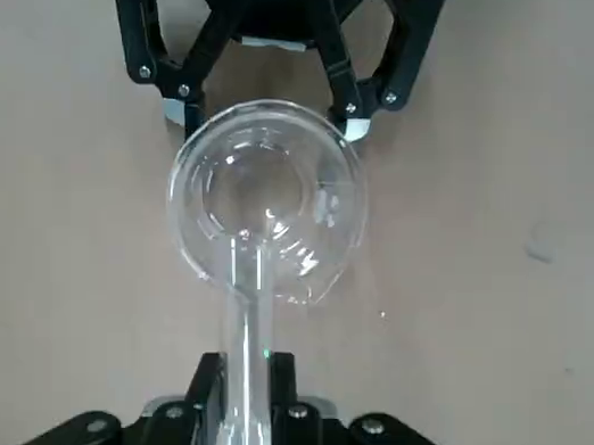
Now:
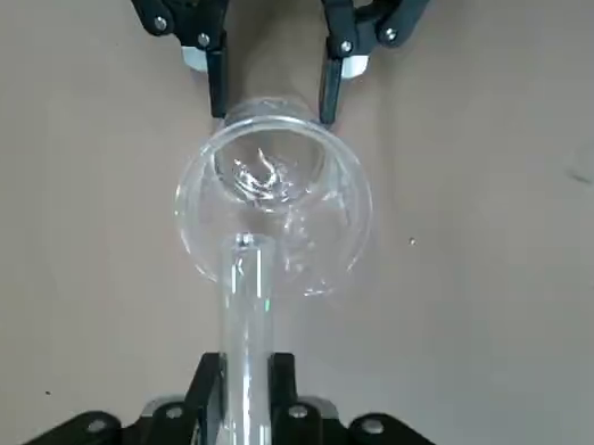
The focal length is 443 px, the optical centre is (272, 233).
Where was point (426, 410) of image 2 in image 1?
out of view
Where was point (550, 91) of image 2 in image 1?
[502, 173]
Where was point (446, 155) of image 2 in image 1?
[412, 226]
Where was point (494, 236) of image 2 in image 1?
[463, 311]
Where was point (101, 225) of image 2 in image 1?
[61, 280]
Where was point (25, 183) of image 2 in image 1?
out of view
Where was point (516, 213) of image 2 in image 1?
[482, 288]
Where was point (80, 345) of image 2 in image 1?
[11, 423]
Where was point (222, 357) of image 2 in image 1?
on the gripper
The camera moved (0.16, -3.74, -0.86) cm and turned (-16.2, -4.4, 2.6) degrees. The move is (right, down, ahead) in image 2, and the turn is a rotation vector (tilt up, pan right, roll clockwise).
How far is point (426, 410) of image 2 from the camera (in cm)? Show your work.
Same point in image 1: out of view, so can't triangulate
Estimated depth ≈ 34.9 cm
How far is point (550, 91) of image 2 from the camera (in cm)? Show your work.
Same point in image 1: (502, 173)
Lens distortion: small
With the camera's turn undone = (502, 173) rotated by (16.2, 4.4, -2.6) degrees = (564, 17)
Disparity in y = 17 - 91 = -74 px
Pixels from centre = 17 - 233 = -216 px
Depth = (focal length × move down - pixels from centre × move ahead) / disparity = (443 × (-3.74) - (-216) × (-0.86)) / (-74) = (-1656.82 - 185.76) / (-74) = -1842.58 / (-74) = 24.9 cm
